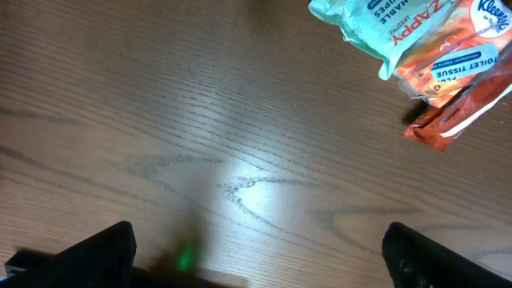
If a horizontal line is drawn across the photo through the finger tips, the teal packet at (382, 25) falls above it.
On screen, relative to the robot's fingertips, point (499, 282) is lower.
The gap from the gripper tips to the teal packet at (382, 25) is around 16.0 centimetres.
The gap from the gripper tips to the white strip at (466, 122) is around 21.8 centimetres.
